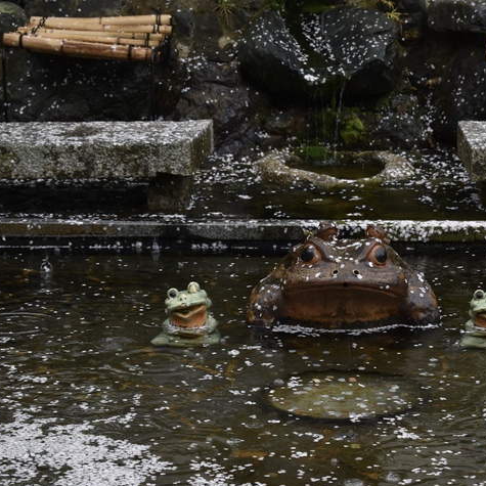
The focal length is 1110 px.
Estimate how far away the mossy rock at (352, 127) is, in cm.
1125.0
